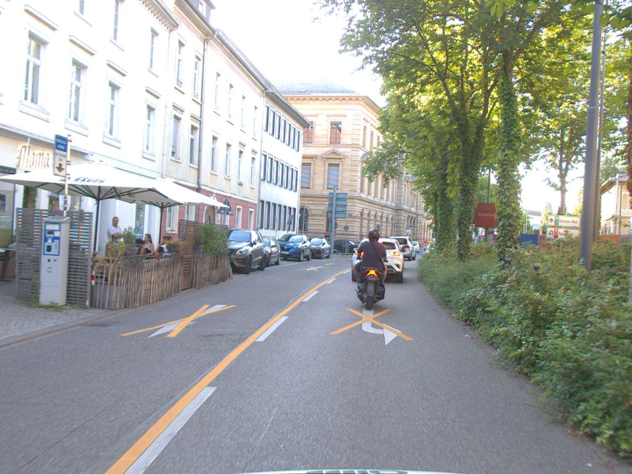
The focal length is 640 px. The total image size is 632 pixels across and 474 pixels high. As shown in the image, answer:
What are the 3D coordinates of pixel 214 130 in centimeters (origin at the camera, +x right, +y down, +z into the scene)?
(-561, -563, 3532)

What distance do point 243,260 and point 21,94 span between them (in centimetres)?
1034

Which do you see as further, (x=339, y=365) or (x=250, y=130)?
(x=250, y=130)

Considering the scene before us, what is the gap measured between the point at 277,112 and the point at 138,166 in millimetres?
26417

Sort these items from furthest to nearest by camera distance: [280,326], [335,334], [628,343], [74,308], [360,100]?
[360,100] > [74,308] > [280,326] > [335,334] > [628,343]

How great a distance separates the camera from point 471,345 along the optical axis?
9.21 m

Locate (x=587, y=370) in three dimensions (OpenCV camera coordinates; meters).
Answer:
(2.42, 1.14, 5.66)

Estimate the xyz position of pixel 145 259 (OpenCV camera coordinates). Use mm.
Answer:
(-4544, 574, 17106)

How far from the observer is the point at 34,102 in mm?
18053

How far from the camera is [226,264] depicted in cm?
2146

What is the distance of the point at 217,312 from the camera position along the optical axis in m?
13.1

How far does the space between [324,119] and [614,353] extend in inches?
2687

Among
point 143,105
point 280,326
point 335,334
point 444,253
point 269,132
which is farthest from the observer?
point 269,132

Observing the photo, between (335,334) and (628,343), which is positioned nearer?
(628,343)

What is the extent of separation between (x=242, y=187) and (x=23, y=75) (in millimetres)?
25347

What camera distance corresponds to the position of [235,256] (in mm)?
22622

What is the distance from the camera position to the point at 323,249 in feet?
152

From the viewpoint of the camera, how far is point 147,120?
2644cm

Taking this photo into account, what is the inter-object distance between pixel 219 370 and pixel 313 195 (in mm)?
64709

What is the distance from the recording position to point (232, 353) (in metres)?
8.35

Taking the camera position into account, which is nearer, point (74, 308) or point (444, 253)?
point (74, 308)

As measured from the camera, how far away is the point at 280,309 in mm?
13689

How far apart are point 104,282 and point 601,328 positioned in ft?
33.3
